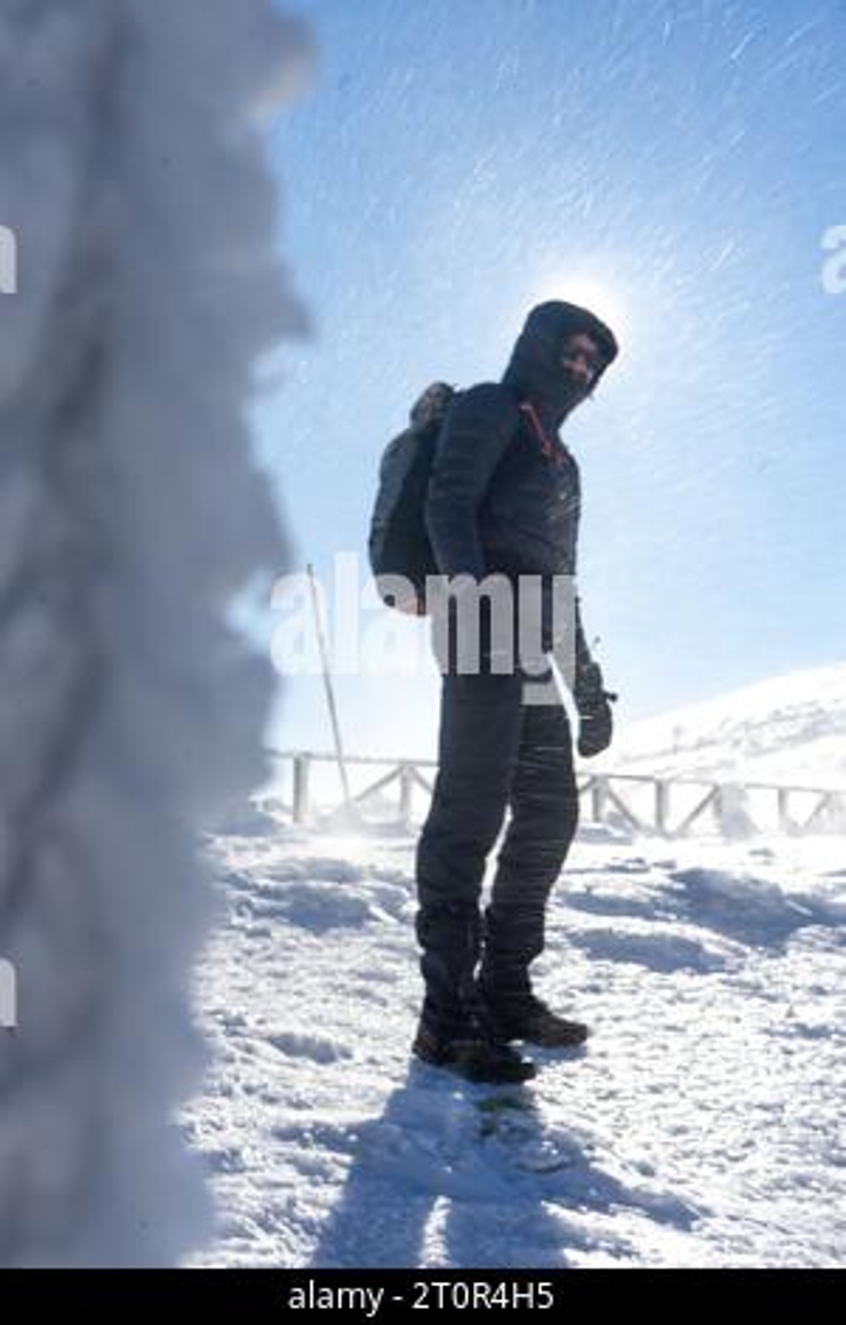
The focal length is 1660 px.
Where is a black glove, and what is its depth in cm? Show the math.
Pixel: (593, 711)
Edge pixels: (590, 663), (596, 754)
Apparent span = √((596 - 590)² + (754 - 663)²) = 91 px
Real span ≈ 22.8 cm
Depth = focal length × real span / apparent span = 1660 × 22.8 / 91 = 415.9 cm
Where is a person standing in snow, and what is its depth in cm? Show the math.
Pixel: (492, 709)
Edge pixels: (480, 1075), (537, 308)
Apparent span = √((537 - 480)² + (1075 - 308)²) = 769 px
Real span ≈ 177.1 cm
Depth = focal length × real span / apparent span = 1660 × 177.1 / 769 = 382.3 cm
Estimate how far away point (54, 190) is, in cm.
192.7
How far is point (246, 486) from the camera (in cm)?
194.6
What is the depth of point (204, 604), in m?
1.94
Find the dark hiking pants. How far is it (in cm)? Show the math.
Pixel: (469, 830)
Edge pixels: (455, 1030), (517, 672)
Apparent span = √((517 - 455)² + (1030 - 672)²) = 363 px
Real span ≈ 80.5 cm
Depth = focal length × real span / apparent span = 1660 × 80.5 / 363 = 368.1 cm
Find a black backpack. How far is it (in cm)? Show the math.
Pixel: (407, 500)
Edge pixels: (390, 604), (435, 381)
Apparent span = √((435 - 390)² + (604 - 381)²) = 227 px
Real span ≈ 52.4 cm
Depth = focal length × real span / apparent span = 1660 × 52.4 / 227 = 383.2 cm
